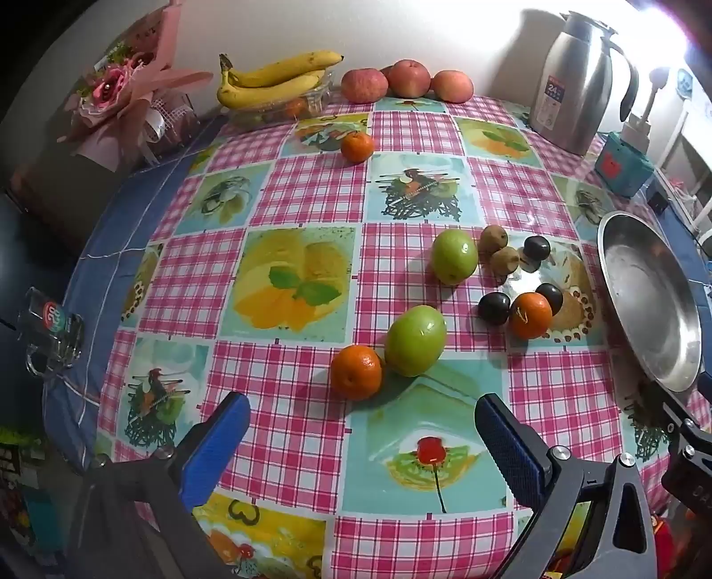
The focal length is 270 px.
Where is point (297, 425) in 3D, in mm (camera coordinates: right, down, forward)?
(-45, 80, 182)

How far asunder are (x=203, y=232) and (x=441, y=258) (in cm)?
26.1

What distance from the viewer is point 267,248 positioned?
0.828ft

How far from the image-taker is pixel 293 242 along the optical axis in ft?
0.826

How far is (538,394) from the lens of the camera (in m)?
0.176

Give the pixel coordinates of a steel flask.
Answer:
[578, 80]

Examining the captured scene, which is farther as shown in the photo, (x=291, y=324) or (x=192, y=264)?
(x=192, y=264)

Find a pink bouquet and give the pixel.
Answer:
(119, 89)

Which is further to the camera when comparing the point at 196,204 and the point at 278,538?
the point at 196,204

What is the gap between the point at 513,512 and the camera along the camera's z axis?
0.133 m

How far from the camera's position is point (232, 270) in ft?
0.813

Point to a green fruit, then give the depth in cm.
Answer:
(414, 340), 16.8 cm

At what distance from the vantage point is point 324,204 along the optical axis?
26.9cm

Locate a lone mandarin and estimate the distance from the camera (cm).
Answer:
(357, 147), 27.0 cm

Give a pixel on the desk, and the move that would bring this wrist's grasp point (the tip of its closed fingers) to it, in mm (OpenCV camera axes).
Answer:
[311, 191], offset (-55, -171, 149)

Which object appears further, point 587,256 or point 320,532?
point 587,256

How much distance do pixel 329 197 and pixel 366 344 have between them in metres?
0.167

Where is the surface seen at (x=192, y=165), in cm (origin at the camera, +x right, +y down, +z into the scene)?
(-28.4, -25.1, 34.7)

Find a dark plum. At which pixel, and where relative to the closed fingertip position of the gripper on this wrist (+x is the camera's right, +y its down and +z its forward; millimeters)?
[536, 247], offset (163, -95, 79)

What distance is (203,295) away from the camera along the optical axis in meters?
0.239

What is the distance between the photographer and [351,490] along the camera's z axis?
156 millimetres

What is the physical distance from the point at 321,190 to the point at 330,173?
0.033m

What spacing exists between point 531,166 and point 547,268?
0.572 ft
